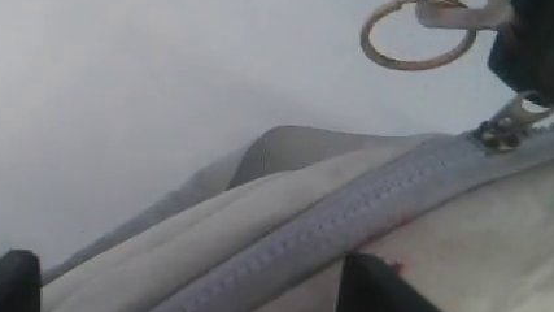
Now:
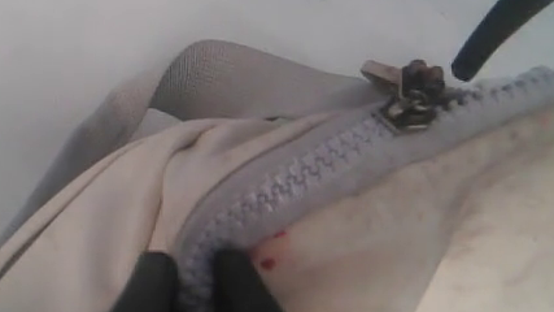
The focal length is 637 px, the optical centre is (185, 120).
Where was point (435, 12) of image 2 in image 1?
[429, 95]
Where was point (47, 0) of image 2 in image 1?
[81, 114]
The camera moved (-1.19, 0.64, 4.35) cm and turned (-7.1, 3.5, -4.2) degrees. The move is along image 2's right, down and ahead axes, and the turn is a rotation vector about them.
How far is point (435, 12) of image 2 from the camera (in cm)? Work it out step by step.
In image 1: (429, 95)
Lens distortion: small
Corrected for the turn = (429, 95) rotated by (7.1, -3.5, 4.2) degrees = (392, 33)
Disparity in x = 392 - 435 = -43 px
Pixels from centre = 392 - 185 = 207 px
Depth = (focal length * move right - pixels from centre * move ahead) / disparity = (637 * (-1.19) - 207 * 4.35) / (-43) = (-758.03 - 900.45) / (-43) = -1658.48 / (-43) = 38.6 cm
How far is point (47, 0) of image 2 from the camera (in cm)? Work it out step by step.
In image 1: (81, 114)
Lens distortion: small
Corrected for the turn = (81, 114) rotated by (7.1, -3.5, 4.2) degrees = (43, 25)
Disparity in y = 25 - 0 = 25 px
Pixels from centre = 25 - 120 = -95 px
Depth = (focal length * move down - pixels from centre * move ahead) / disparity = (637 * 0.64 - (-95) * 4.35) / 25 = (407.68 - (-413.25)) / 25 = 820.93 / 25 = 32.8 cm
